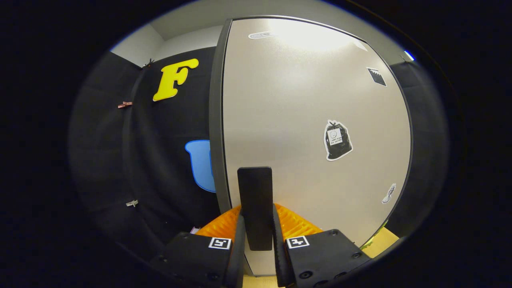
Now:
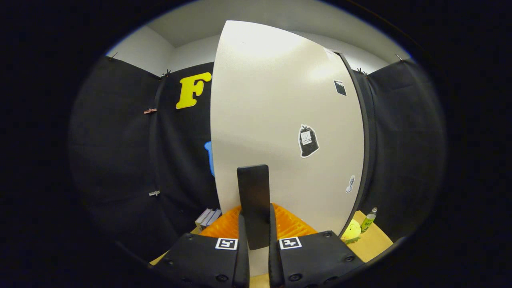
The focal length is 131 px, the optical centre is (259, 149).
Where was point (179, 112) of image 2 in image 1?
[156, 105]
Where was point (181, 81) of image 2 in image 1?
[163, 69]
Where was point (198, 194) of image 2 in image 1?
[180, 204]
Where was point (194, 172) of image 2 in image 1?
[173, 178]
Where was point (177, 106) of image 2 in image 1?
[155, 98]
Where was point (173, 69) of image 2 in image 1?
[157, 57]
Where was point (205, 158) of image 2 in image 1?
[186, 161]
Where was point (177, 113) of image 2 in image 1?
[154, 107]
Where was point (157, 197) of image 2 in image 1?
[135, 208]
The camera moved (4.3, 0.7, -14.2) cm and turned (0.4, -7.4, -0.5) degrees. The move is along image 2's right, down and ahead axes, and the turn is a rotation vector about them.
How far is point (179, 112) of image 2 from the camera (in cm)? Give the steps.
Match in image 1: (156, 105)
Lens distortion: too large to triangulate
Depth by eye ≈ 77.5 cm
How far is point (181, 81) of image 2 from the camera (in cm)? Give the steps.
Match in image 1: (163, 69)
Lens distortion: too large to triangulate
Depth by eye ≈ 75.5 cm
